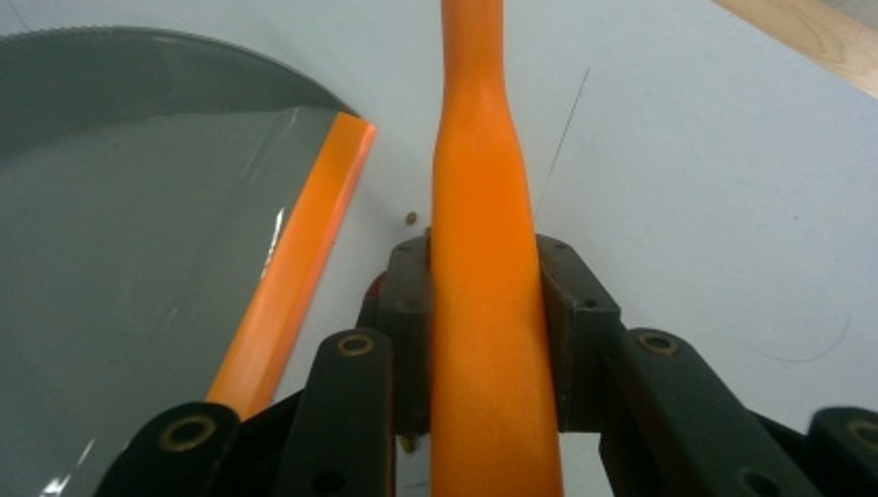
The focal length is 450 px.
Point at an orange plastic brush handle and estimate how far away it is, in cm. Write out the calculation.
Location: (483, 208)
Endpoints: (431, 248), (537, 248)
Size in the image = 537 - 431 = 106 px
True size ≈ 2.2 cm
Distance = focal length × true size / size in the image = 450 × 2.2 / 106 = 9.3 cm
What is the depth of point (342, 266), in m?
0.163
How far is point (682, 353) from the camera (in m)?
0.068
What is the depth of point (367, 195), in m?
0.178
